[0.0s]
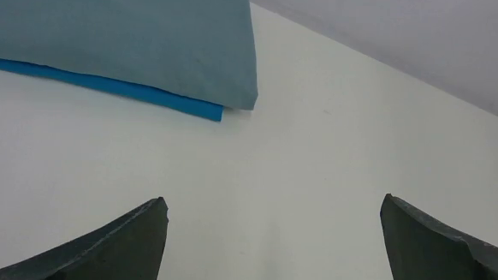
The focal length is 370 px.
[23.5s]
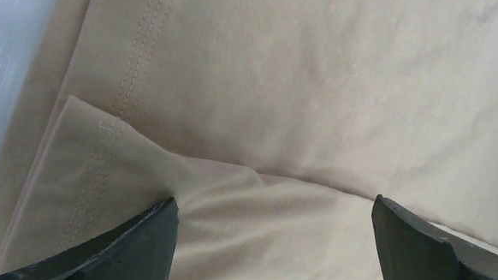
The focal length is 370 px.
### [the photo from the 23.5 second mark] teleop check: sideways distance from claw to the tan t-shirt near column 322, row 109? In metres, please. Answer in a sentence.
To line the gripper up with the tan t-shirt near column 322, row 109, it needs to move 0.023 meters right.

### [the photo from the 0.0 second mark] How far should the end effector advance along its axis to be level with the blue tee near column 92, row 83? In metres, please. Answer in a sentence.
Only counting the approach direction, the blue tee near column 92, row 83 is forward of the fingertip plane by 0.221 meters.

